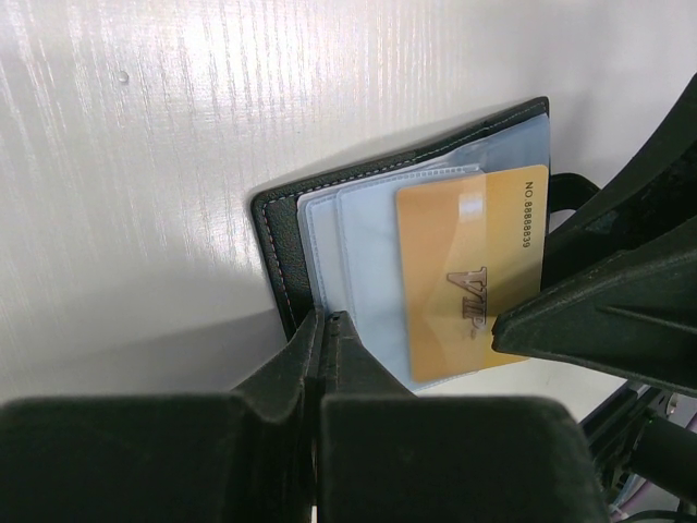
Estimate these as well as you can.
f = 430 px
The surface at (304,105) and the surface at (219,250) sit about 5 centimetres from each other.
A straight line from the surface at (134,279) to the surface at (260,243) would be 4 centimetres long.
The surface at (304,105) appears at a camera distance of 13 centimetres.
Between the surface at (119,217) and the surface at (436,267), the one closer to the camera is the surface at (119,217).
